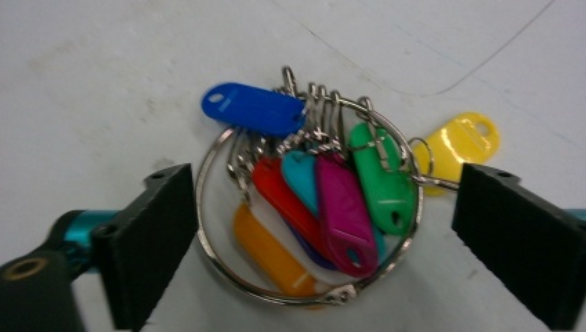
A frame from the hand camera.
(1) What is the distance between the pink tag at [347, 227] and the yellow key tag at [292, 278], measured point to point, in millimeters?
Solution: About 27 mm.
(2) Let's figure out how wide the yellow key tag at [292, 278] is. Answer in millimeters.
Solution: About 10 mm.
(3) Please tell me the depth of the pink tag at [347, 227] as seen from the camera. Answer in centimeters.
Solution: About 9.3 cm.
